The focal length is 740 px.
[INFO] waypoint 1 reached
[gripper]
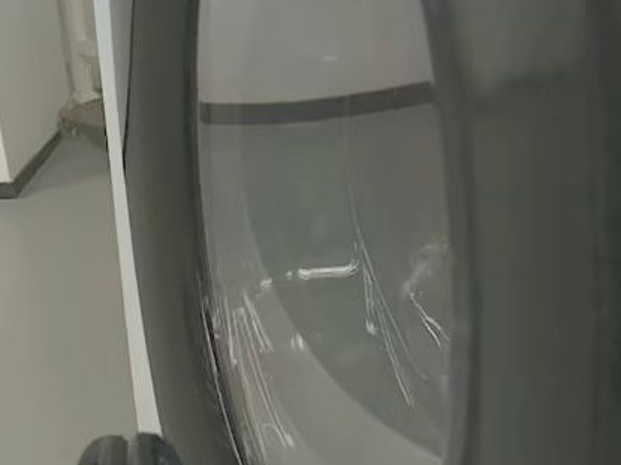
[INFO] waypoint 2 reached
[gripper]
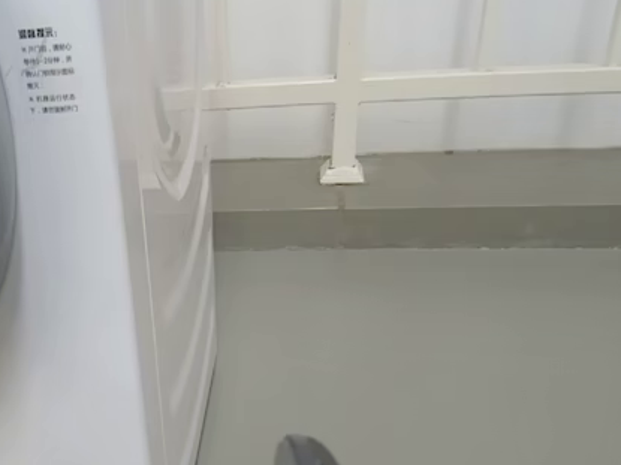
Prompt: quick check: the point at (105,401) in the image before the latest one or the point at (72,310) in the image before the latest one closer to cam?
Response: the point at (105,401) in the image before the latest one

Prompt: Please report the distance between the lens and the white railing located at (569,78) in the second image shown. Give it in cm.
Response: about 124.1 centimetres

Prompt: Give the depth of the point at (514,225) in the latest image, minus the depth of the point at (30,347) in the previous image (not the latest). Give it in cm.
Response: 24.9 centimetres

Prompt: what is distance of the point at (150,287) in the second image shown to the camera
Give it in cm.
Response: about 48.6 centimetres

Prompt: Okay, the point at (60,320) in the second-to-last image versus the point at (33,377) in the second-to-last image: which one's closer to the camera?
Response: the point at (33,377) in the second-to-last image

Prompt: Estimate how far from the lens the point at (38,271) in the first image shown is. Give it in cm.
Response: about 118.1 centimetres

